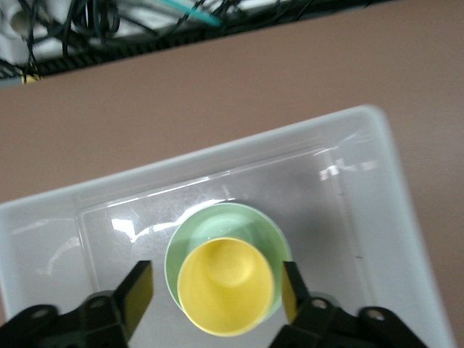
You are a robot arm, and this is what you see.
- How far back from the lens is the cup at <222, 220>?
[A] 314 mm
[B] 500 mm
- A
